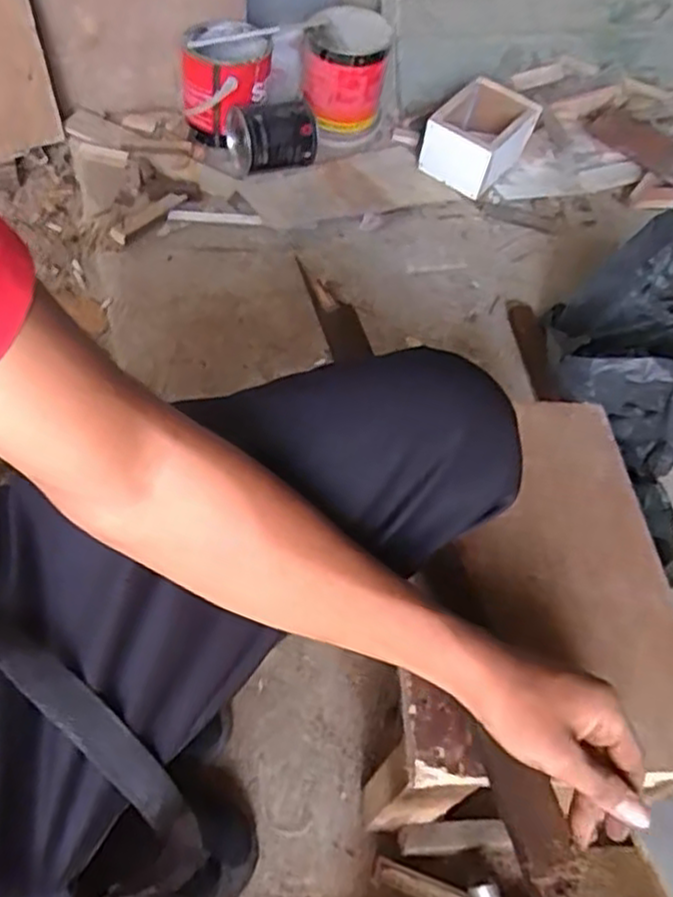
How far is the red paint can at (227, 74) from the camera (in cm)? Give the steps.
Endpoints: (217, 21), (217, 145)
Physical size ~ 21.5 cm
Size in the image = 145 - 21 = 124 px
Focal length ~ 720 px
Distance = focal length * physical size / size in the image = 720 * 21.5 / 124 = 124.8 cm
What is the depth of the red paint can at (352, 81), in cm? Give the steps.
Endpoints: (352, 5), (335, 140)
Physical size ~ 24.5 cm
Size in the image = sqrt((352 - 335)**2 + (140 - 5)**2) = 136 px
Distance = focal length * physical size / size in the image = 720 * 24.5 / 136 = 129.7 cm
